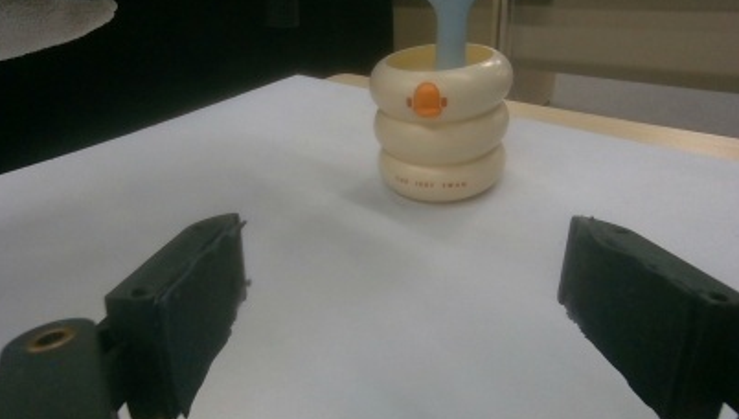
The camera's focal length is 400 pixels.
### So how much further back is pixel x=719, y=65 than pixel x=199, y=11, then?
49.9 centimetres.

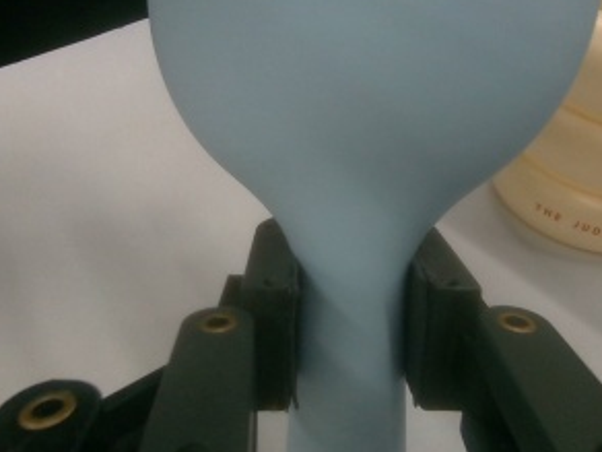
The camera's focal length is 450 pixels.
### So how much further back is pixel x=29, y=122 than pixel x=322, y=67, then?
24.7 centimetres.

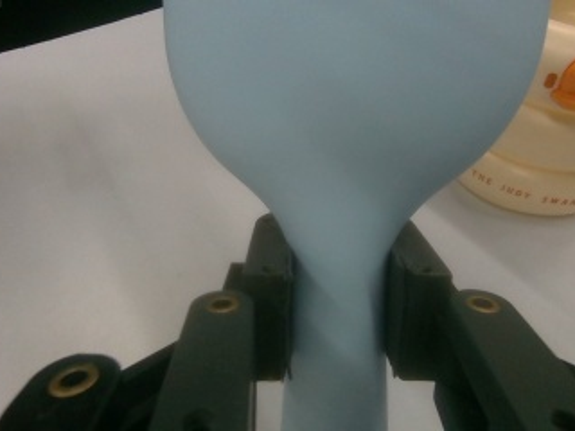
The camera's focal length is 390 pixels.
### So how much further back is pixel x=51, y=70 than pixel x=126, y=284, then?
14.5 centimetres.

